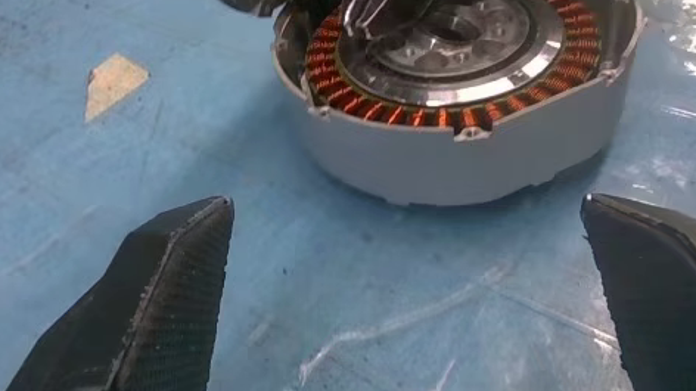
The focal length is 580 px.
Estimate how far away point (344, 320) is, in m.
0.129
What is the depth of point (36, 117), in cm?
19.6
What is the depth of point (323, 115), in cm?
13.4
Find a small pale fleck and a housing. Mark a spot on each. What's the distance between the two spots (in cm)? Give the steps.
Small pale fleck: pixel (114, 84), depth ≈ 20.5 cm
Housing: pixel (460, 120), depth ≈ 13.4 cm
Difference in the image plane ≈ 11.0 cm
Depth difference = 20.5 - 13.4 = 7.1 cm
Straight-line distance = √(difference in the image plane² + depth difference²) = √(11.0² + 7.1²) = 13.1 cm
